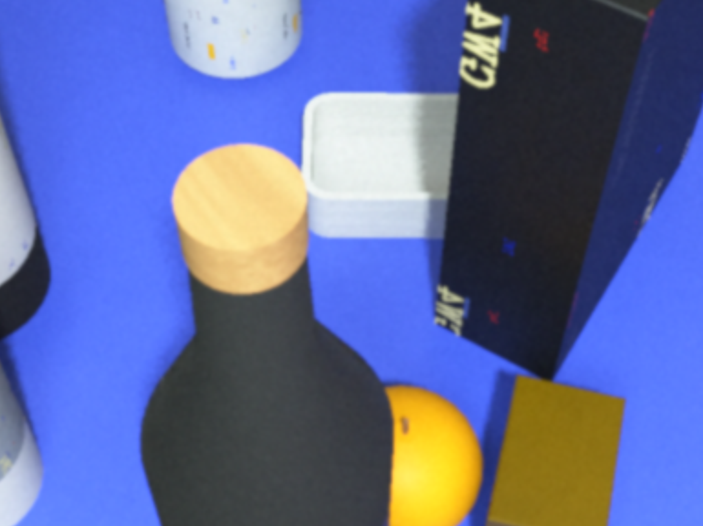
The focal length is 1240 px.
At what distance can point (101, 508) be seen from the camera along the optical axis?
0.558 m

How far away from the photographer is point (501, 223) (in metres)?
0.520

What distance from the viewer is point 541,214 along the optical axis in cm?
50.0

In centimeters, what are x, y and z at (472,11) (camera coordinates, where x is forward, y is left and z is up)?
(43.6, -4.3, 8.9)

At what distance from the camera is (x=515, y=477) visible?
0.500 metres

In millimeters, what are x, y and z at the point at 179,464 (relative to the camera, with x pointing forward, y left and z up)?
(347, 47, -56)

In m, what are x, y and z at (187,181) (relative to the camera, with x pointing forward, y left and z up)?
(0.281, 0.037, 0.018)

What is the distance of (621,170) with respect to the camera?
48.8 cm

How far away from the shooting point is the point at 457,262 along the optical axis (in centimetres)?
56.0

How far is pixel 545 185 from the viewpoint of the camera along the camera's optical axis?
48.5 cm

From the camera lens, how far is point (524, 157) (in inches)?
18.87

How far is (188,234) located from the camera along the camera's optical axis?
0.273m
